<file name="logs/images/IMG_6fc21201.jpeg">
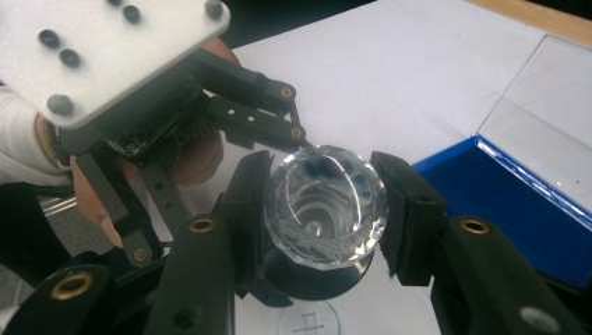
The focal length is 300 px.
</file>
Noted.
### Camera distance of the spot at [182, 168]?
~17.1 centimetres.

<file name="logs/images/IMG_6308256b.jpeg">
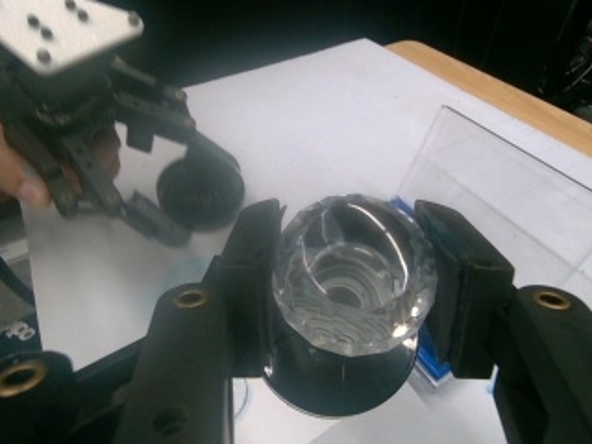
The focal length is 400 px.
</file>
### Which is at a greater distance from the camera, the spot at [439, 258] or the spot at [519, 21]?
The spot at [519, 21].

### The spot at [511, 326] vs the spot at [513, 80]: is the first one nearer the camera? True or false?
True.

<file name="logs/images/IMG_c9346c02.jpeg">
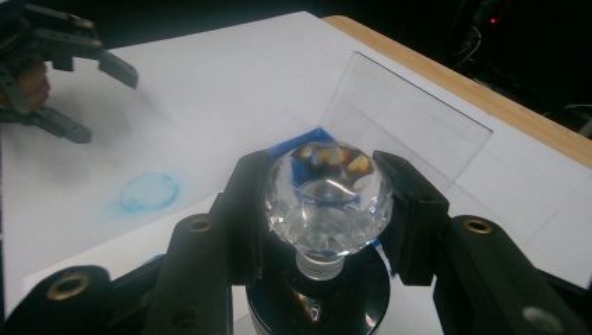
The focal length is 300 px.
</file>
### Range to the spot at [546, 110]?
~149.1 centimetres.

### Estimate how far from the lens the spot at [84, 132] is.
~25.4 centimetres.

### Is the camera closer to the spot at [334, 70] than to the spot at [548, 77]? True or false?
True.

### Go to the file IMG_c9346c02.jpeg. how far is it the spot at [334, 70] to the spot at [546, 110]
~159.3 centimetres.

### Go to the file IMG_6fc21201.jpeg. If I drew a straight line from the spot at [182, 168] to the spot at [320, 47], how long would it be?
~31.0 centimetres.

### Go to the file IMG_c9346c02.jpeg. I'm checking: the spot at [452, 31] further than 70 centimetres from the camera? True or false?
True.

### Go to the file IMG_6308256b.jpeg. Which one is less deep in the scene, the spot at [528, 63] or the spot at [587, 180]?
The spot at [587, 180].

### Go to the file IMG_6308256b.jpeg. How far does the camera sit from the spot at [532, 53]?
~135.5 centimetres.

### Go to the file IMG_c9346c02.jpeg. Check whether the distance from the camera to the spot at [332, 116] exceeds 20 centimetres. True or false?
True.

